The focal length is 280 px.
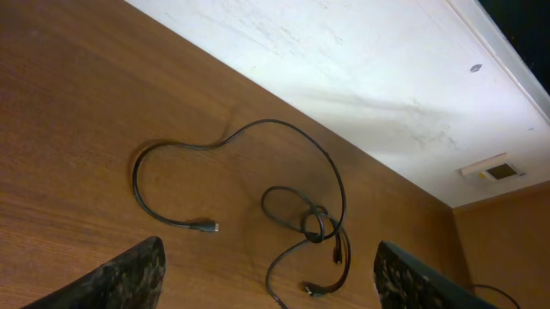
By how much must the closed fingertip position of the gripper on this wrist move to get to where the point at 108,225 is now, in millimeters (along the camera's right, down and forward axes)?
(-212, 56, 257)

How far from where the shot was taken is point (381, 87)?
2.042 feet

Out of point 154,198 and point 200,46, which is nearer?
point 154,198

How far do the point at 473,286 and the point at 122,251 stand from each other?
3.389ft

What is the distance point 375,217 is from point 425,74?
0.36 metres

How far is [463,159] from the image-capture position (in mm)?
796

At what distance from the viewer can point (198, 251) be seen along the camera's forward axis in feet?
1.34

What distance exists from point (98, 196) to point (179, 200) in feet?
0.35

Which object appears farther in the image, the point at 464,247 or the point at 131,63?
the point at 464,247

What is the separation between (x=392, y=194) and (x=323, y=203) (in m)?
0.31

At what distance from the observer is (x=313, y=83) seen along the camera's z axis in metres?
0.63

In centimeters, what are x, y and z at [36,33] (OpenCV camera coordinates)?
(-34.4, -17.4, 39.7)

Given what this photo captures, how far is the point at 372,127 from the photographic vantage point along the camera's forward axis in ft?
2.39

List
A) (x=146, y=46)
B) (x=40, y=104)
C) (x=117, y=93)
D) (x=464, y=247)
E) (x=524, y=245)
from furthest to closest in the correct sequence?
1. (x=464, y=247)
2. (x=524, y=245)
3. (x=146, y=46)
4. (x=117, y=93)
5. (x=40, y=104)

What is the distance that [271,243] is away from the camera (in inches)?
19.32

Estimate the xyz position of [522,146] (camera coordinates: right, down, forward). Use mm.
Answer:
(652, -23, 729)

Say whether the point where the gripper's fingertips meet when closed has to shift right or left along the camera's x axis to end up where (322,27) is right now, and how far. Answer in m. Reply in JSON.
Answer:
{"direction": "right", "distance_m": 0.089}

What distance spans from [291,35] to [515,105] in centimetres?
52.9

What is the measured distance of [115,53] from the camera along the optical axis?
45.9 cm

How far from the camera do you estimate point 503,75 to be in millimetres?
564

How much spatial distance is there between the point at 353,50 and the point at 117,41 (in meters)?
0.43

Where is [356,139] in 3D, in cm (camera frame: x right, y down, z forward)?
(22.3, -4.3, 77.4)

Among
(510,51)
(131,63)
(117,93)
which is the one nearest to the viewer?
(117,93)

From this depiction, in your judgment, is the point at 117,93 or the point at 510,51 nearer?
the point at 117,93

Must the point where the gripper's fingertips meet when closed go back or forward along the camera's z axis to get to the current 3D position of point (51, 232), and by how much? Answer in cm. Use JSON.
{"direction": "forward", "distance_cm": 22.0}

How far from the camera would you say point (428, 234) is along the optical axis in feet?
2.77

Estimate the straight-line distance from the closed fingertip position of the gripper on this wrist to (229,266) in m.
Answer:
0.36
